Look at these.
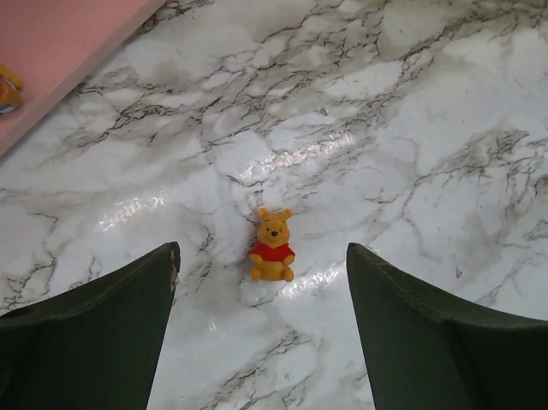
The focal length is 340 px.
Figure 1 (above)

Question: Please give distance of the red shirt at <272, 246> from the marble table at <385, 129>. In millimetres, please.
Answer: 141

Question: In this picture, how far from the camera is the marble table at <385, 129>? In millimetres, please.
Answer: 282

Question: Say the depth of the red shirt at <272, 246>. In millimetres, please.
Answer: 233

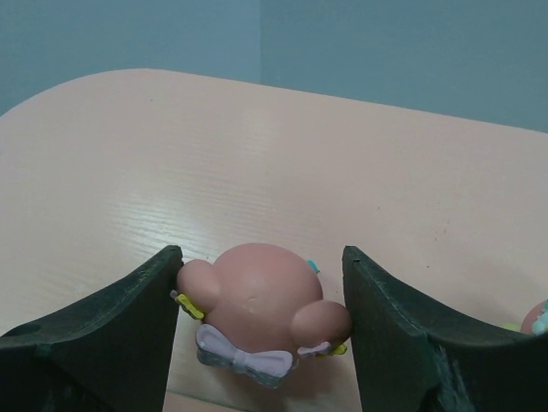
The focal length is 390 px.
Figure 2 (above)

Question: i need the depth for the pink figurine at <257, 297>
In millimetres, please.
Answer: 118

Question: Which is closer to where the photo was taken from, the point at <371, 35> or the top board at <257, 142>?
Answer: top board at <257, 142>

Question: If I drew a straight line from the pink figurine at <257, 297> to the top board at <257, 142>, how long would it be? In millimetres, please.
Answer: 124

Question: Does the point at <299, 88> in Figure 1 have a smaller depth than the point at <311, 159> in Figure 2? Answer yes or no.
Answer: no

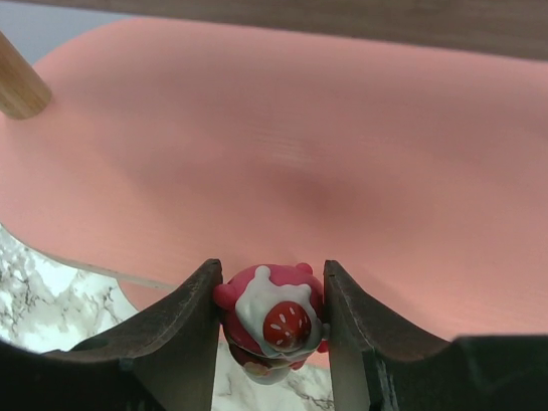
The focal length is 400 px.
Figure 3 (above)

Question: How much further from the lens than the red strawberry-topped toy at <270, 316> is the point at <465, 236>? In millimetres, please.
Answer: 65

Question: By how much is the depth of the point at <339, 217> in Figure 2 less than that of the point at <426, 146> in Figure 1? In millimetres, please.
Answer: 94

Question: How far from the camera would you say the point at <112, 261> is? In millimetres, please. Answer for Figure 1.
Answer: 229

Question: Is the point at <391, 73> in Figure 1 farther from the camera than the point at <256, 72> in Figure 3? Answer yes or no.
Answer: yes

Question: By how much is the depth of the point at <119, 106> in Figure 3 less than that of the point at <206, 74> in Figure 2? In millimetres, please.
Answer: 399

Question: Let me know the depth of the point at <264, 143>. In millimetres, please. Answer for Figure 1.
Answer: 257

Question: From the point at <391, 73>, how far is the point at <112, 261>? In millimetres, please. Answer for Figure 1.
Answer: 266

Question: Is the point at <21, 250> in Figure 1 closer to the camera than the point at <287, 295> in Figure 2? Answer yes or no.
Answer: no

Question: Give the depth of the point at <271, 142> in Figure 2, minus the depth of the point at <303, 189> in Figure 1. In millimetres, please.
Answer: -39

